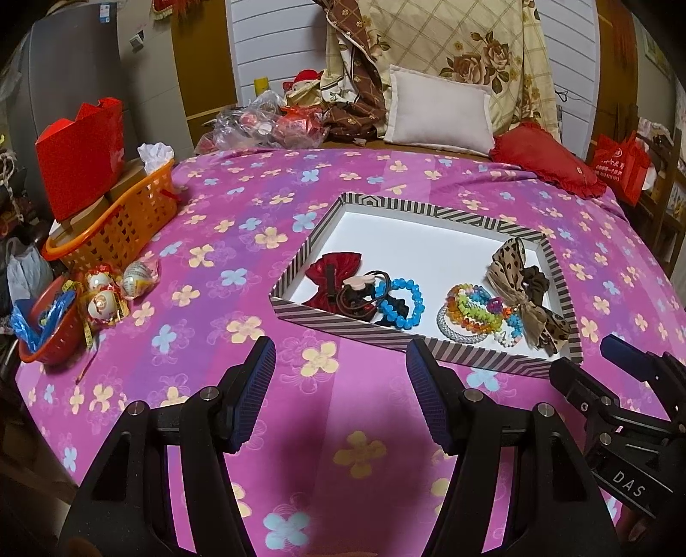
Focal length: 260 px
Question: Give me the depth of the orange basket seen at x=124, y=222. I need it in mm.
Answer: 340 mm

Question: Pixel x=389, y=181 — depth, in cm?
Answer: 50.3 cm

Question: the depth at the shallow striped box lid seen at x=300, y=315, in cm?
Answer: 25.4 cm

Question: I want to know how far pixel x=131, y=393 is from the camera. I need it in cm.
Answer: 20.7 cm

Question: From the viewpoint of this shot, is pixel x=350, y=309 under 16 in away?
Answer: yes

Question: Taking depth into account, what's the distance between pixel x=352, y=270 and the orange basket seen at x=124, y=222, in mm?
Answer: 400 mm

